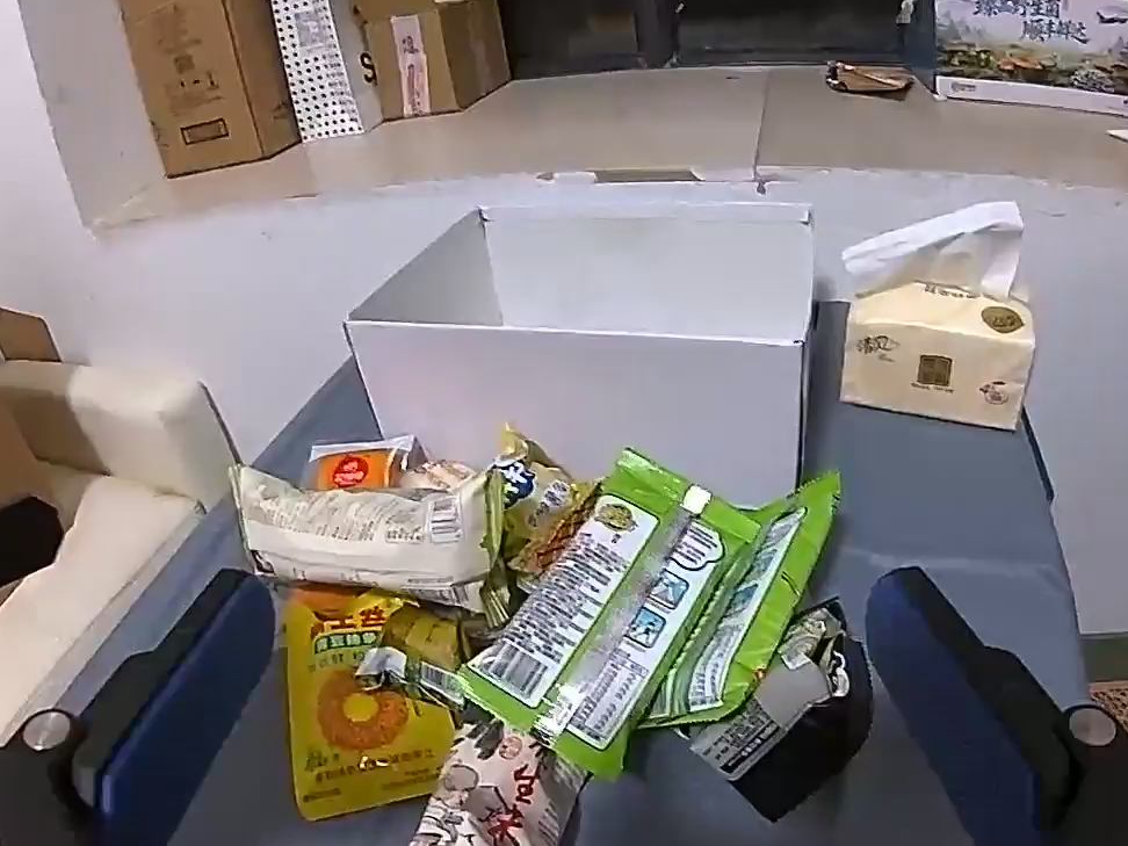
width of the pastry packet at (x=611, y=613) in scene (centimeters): 7
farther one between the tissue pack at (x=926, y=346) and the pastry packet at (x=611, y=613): tissue pack
